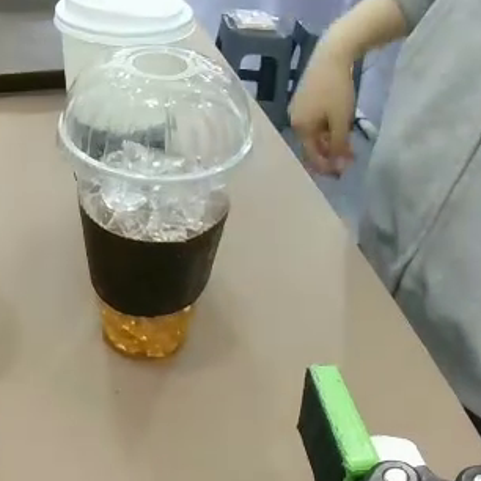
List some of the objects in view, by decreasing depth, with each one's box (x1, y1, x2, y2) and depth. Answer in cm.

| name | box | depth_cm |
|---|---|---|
| gray plastic stool | [291, 20, 363, 97] | 222.9 |
| gray plastic stool | [215, 14, 294, 127] | 215.0 |
| clear plastic dome-lid cup | [58, 47, 252, 357] | 23.6 |

